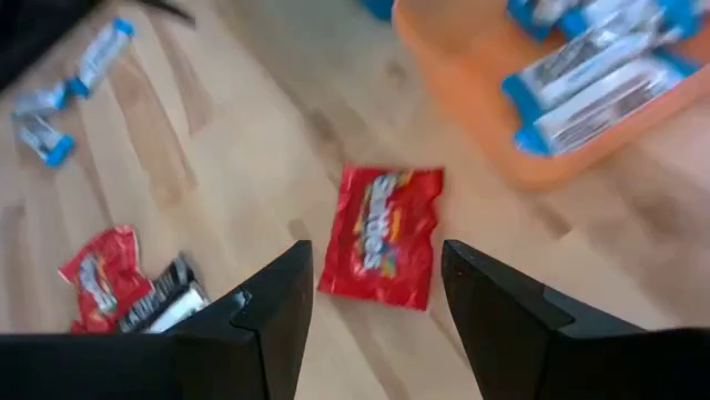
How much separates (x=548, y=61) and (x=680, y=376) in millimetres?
200

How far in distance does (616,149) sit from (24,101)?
1.860 feet

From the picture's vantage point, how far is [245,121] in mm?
291

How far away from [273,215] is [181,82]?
0.589 feet

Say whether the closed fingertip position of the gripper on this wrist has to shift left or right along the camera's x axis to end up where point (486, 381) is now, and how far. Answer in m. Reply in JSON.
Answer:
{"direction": "right", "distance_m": 0.020}

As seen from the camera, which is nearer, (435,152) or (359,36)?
(435,152)

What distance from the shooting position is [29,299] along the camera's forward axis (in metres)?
0.310

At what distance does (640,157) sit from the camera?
18.6 cm

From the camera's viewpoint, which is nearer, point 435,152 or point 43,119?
point 435,152

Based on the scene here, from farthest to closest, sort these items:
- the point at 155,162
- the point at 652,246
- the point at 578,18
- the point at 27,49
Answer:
the point at 27,49 → the point at 155,162 → the point at 578,18 → the point at 652,246

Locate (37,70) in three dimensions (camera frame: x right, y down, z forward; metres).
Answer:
(-0.391, -0.156, 0.442)

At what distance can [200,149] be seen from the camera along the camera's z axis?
29.8cm

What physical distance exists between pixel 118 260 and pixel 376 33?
261 millimetres

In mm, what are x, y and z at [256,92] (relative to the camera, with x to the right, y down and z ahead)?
(-80, -86, 297)

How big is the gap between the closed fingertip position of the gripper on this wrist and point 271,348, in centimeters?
5.3

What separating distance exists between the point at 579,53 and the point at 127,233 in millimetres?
333

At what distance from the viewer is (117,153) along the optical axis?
13.15 inches

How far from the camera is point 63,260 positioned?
31.2 cm

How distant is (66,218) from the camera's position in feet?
1.082

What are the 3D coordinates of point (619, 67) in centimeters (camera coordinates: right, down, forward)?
(13.9, -6.8, 18.6)

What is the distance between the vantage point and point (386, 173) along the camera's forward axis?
0.226 meters

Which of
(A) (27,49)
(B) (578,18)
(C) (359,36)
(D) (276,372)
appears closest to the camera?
(D) (276,372)

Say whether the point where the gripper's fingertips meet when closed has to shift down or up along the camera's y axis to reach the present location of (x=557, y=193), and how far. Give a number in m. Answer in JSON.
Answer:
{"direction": "up", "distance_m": 0.020}

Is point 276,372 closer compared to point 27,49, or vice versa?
point 276,372

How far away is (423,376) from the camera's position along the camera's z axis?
0.187 meters

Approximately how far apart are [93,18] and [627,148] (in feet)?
1.829

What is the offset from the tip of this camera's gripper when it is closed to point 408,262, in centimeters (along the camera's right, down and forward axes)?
(2.0, 1.7, 8.9)
